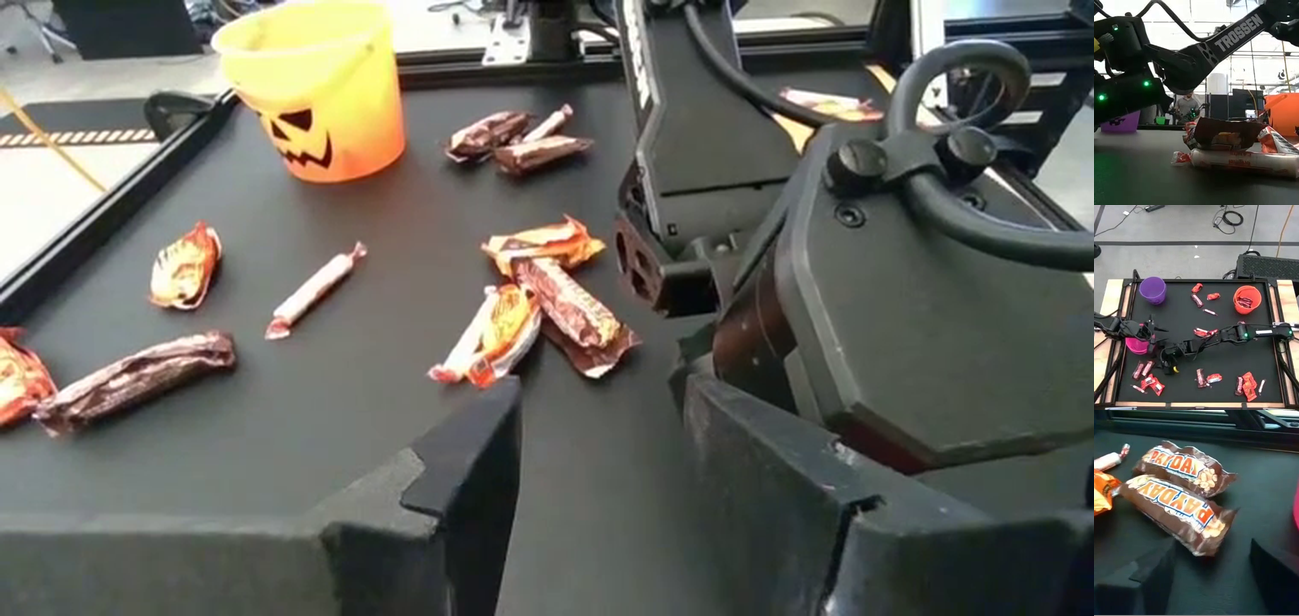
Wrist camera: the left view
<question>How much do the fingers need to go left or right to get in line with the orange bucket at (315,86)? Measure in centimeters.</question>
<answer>left by 19.4</answer>
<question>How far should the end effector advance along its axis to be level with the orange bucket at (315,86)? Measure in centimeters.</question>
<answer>36.2</answer>
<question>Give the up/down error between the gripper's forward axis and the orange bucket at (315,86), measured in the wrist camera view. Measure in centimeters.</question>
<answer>up by 7.5</answer>
